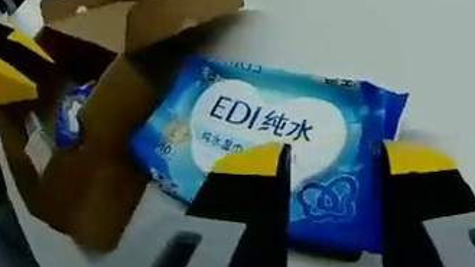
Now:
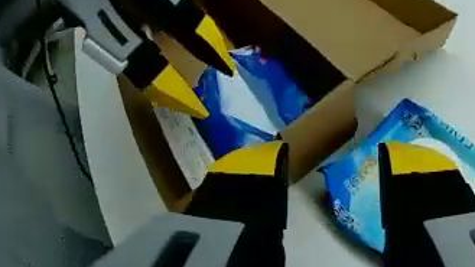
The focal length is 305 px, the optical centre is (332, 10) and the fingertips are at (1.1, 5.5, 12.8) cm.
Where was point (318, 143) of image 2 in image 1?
[119, 120]
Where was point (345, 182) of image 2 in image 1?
[157, 150]
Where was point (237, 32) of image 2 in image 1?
[80, 75]
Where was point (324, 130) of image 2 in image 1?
[117, 107]
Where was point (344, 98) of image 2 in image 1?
[120, 73]
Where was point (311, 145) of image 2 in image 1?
[112, 123]
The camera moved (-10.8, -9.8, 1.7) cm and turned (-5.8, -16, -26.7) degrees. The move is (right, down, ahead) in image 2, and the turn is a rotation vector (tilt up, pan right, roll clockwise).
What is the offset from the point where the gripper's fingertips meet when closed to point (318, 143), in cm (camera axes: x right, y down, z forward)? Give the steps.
In image 1: (119, 120)
Lens distortion: significant, but it mostly cancels in the depth
With the camera's turn undone = (119, 120) rotated by (5.8, 16, 26.7) degrees = (212, 2)
Parallax in y = 2 - 143 = -141 px
Pixels from centre = 2 - 10 = -8 px
Depth = (focal length * move down - pixels from centre * move ahead) / parallax = (305 * (-9.8) - (-8) * 1.7) / (-141) = (-2989 - (-13.6)) / (-141) = -2975.4 / (-141) = 21.1 cm
Right of the camera: about -1.0 cm
Down from the camera: about 9.9 cm
From the fingertips = (right, down, depth) - fingertips = (-1.0, 9.9, 21.1) - (1.1, 5.5, 12.8) = (-2.1, 4.4, 8.3) cm
Between the fingers? no
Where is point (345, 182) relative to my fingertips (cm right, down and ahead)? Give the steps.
In image 1: (157, 150)
Lens distortion: too large to triangulate
Depth: about 19.3 cm
Right of the camera: about 1.0 cm
Down from the camera: about 12.3 cm
From the fingertips = (right, down, depth) - fingertips = (1.0, 12.3, 19.3) - (1.1, 5.5, 12.8) = (-0.1, 6.8, 6.5) cm
Between the fingers? no
